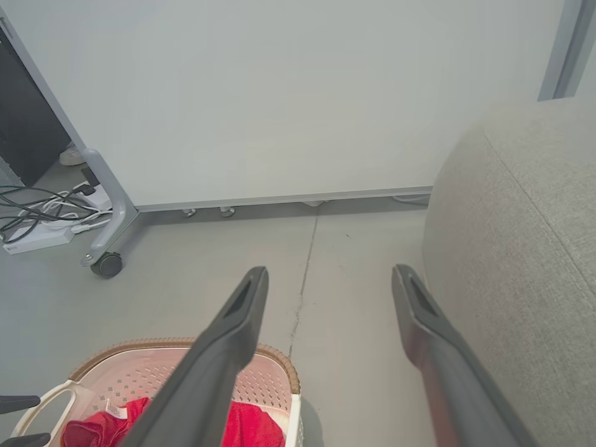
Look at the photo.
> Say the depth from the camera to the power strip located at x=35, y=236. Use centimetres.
94.9 centimetres
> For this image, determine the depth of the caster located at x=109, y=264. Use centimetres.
75.4 centimetres
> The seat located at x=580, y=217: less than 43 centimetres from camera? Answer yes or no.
yes
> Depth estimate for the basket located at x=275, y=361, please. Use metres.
0.349 metres
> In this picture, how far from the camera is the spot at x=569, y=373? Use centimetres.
14.0 centimetres
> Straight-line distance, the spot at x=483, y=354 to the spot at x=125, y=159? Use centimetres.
80.8 centimetres
